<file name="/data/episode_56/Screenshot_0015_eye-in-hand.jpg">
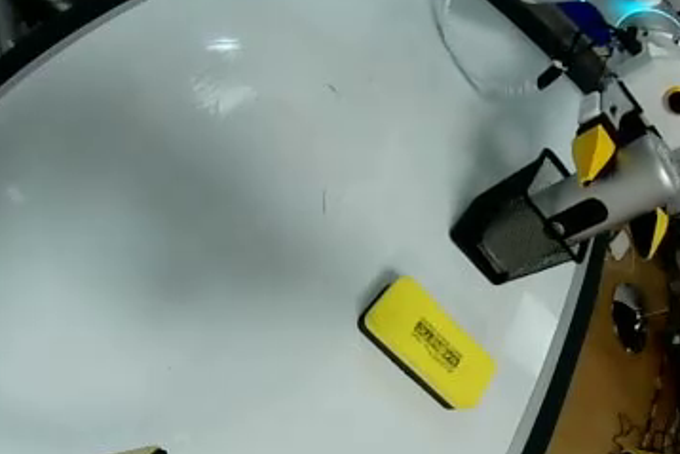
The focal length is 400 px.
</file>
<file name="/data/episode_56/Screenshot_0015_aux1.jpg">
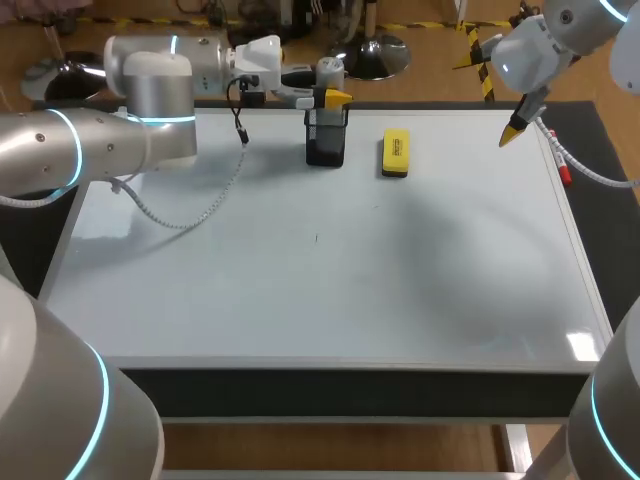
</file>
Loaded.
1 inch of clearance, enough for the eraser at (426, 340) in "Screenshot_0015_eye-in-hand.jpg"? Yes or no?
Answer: No
